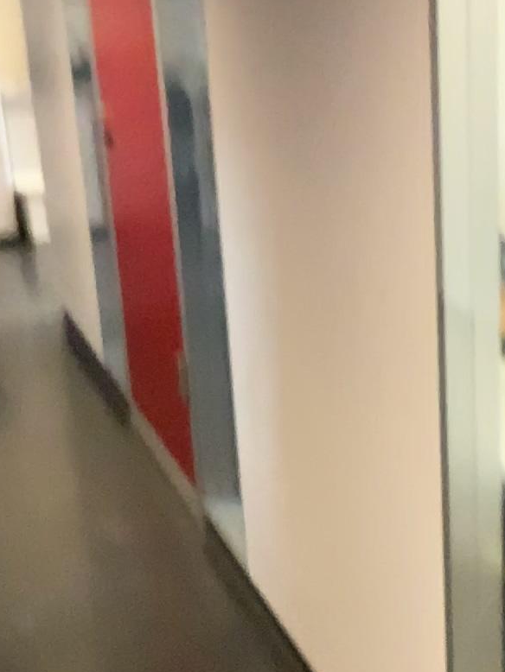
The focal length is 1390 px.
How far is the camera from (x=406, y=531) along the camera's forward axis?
84.5 inches

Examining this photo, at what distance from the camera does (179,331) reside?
4170 mm

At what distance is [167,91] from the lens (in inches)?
155

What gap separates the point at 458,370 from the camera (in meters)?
1.99

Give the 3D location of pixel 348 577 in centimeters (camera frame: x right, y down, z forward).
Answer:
(17, 44, 251)

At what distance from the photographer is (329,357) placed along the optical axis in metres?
2.48

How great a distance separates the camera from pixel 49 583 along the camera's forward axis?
379 cm

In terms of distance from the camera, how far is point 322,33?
231cm

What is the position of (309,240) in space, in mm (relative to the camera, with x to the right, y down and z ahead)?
(104, -172, 2528)

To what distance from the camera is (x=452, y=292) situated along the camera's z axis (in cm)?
196

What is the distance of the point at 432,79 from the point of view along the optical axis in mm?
1862
